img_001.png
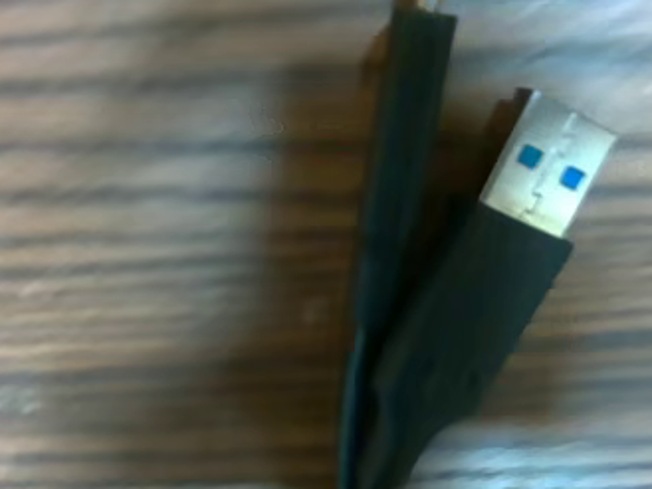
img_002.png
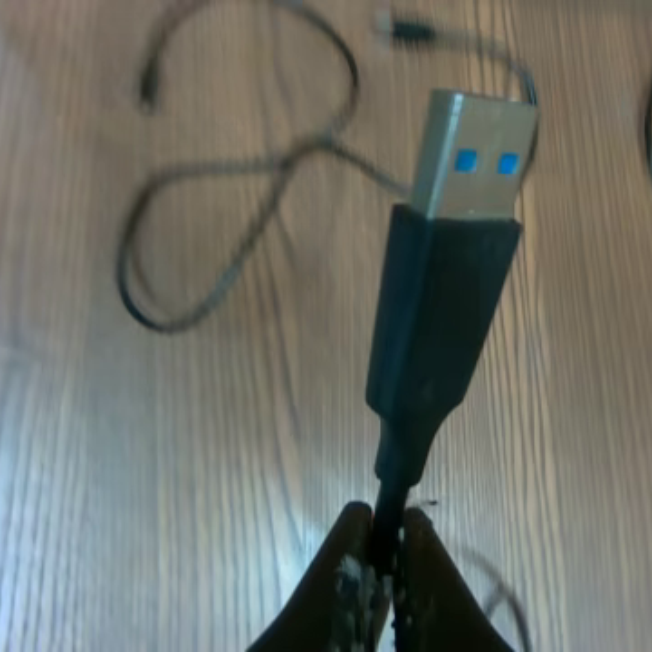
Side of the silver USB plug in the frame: right.
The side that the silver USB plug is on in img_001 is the right.
